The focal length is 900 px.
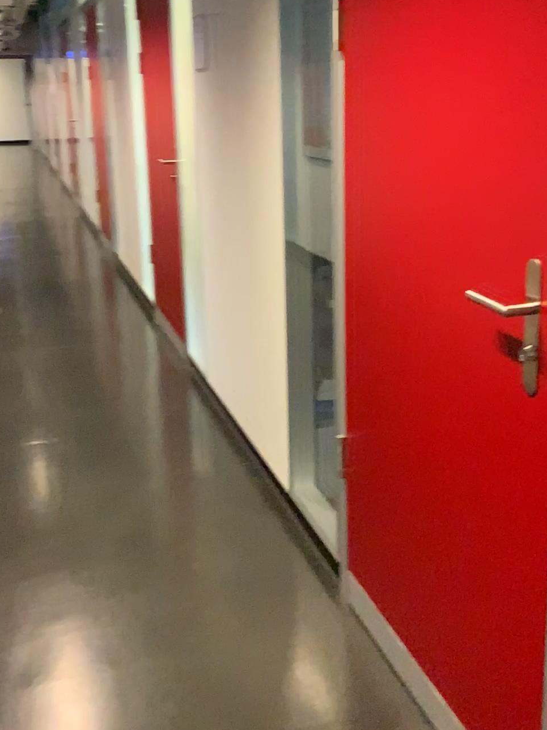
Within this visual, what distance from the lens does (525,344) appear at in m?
1.56

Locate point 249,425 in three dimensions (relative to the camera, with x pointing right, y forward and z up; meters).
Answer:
(-0.09, 3.47, -0.23)

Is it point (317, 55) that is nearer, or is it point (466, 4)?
point (466, 4)

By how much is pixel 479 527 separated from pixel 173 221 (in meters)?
3.04

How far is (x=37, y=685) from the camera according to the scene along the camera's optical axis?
7.51ft

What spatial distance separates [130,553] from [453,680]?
122 cm

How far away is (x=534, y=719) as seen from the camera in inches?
66.5

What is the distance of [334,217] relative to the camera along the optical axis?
2.64 meters

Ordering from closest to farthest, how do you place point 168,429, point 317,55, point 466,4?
point 466,4 → point 317,55 → point 168,429

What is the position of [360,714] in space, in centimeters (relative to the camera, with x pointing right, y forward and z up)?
(20, 218, -80)

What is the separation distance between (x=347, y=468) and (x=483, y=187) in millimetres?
1080

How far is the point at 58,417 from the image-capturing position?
4025 mm

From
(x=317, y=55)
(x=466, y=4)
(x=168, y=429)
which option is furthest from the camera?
(x=168, y=429)

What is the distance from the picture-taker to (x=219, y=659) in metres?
2.39

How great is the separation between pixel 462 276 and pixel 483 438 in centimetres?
31

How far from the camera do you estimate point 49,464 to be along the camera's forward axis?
3.54 m

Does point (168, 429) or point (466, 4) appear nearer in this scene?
point (466, 4)

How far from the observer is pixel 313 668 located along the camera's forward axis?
235cm

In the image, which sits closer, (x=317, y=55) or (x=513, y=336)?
(x=513, y=336)

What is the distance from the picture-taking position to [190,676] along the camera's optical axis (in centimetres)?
232

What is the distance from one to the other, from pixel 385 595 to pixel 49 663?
0.87 m

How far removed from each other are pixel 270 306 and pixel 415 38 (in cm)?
135

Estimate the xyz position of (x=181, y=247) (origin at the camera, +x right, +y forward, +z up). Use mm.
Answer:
(-443, 4319, 569)
